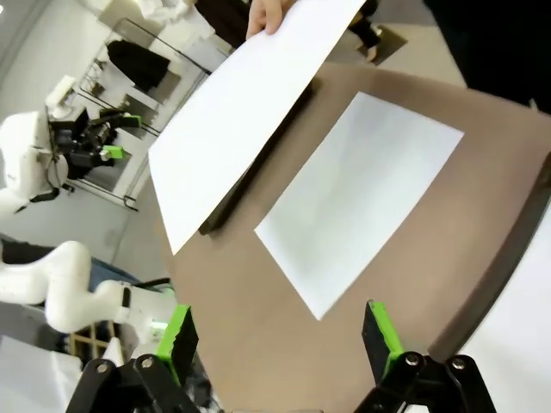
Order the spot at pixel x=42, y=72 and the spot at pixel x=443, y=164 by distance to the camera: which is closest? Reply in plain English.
Of the spot at pixel x=42, y=72 and the spot at pixel x=443, y=164, the lower depth value goes to the spot at pixel x=443, y=164.

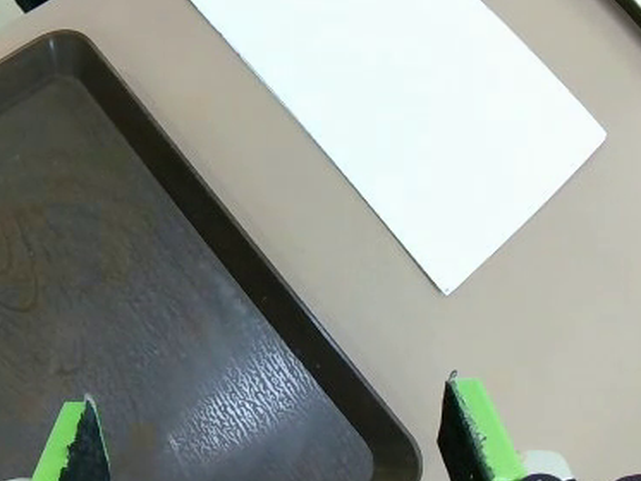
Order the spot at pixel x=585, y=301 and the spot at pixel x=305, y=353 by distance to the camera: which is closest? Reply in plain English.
Of the spot at pixel x=585, y=301 and the spot at pixel x=305, y=353, the lower depth value goes to the spot at pixel x=305, y=353.

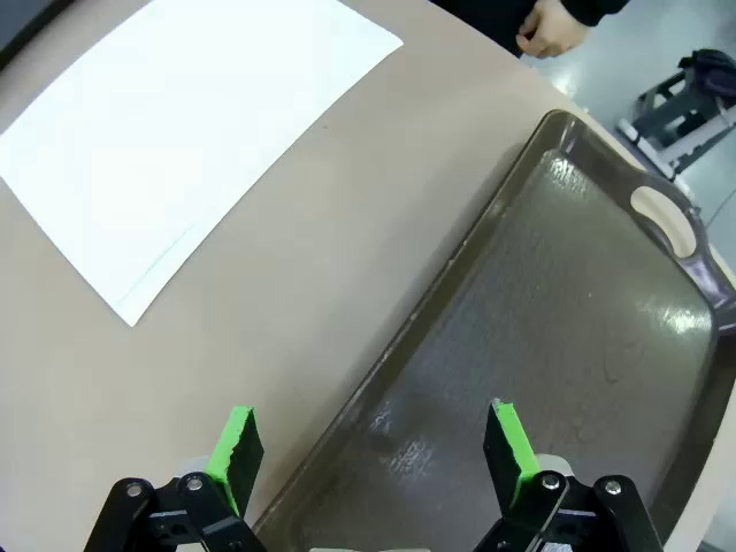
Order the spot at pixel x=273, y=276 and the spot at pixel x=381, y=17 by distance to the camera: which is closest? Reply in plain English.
Of the spot at pixel x=273, y=276 and the spot at pixel x=381, y=17, the lower depth value goes to the spot at pixel x=273, y=276.

